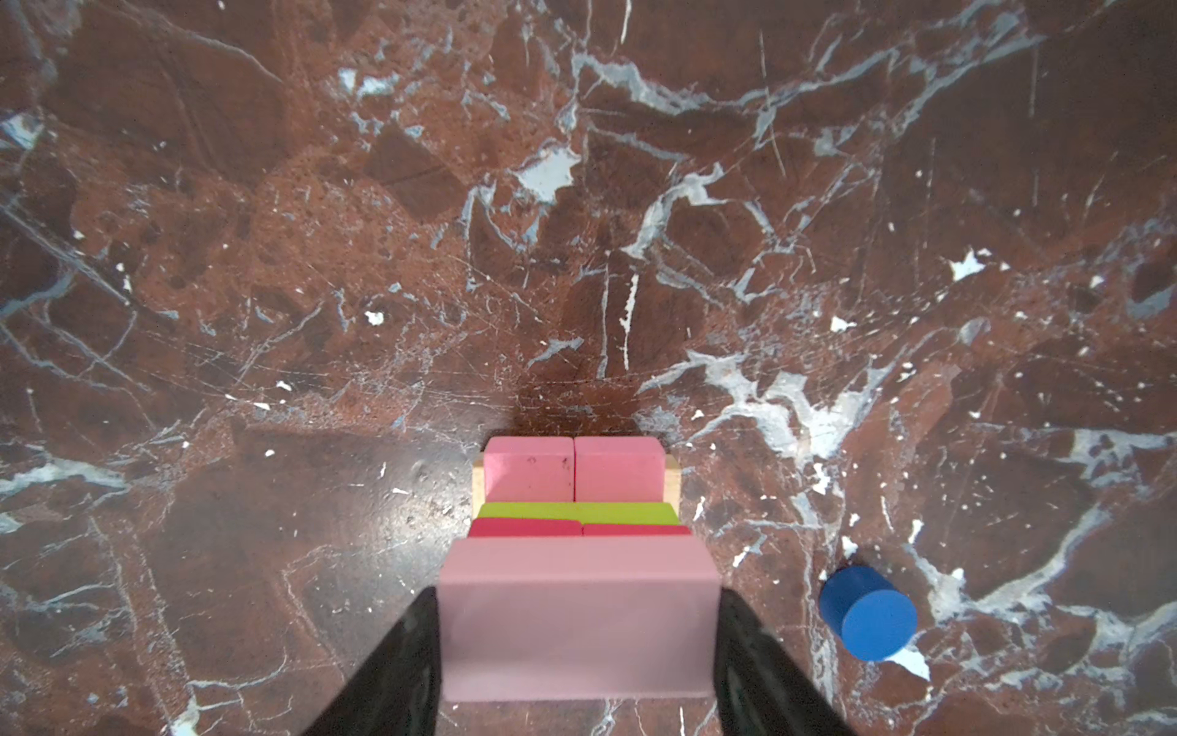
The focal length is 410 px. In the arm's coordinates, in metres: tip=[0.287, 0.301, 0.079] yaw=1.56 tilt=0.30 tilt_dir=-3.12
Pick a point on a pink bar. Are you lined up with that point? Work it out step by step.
Pink bar: at (574, 643)
Spot straight below the gripper: (569, 608)
Error right in the image ≈ 0.001 m
Error up in the image ≈ -0.004 m
Image right, in the arm's axes = (cos(yaw), sin(yaw)) = (cos(1.56), sin(1.56)) = (0.011, 1.000)
Image up, in the arm's axes = (-sin(yaw), cos(yaw)) = (-1.000, 0.011)
Move = error right × image right + error up × image up = 0.001 × (0.011, 1.000) + (-0.004) × (-1.000, 0.011) = (0.004, 0.001) m
Goal = tip + move = (0.287, 0.301) + (0.004, 0.001) = (0.291, 0.302) m
Distance to move = √(0.004² + 0.001²) = 0.004 m
Lined up (within 0.02 m)? 0.004 < 0.02, so yes
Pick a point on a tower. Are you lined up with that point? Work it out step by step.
Tower: at (574, 475)
Spot straight below the gripper: (569, 608)
Error right in the image ≈ 0.002 m
Error up in the image ≈ 0.013 m
Image right, in the arm's axes = (cos(yaw), sin(yaw)) = (cos(1.56), sin(1.56)) = (0.011, 1.000)
Image up, in the arm's axes = (-sin(yaw), cos(yaw)) = (-1.000, 0.011)
Move = error right × image right + error up × image up = 0.002 × (0.011, 1.000) + 0.013 × (-1.000, 0.011) = (-0.013, 0.002) m
Goal = tip + move = (0.287, 0.301) + (-0.013, 0.002) = (0.274, 0.303) m
Distance to move = √((-0.013)² + 0.002²) = 0.013 m
Lined up (within 0.02 m)? 0.013 < 0.02, so yes
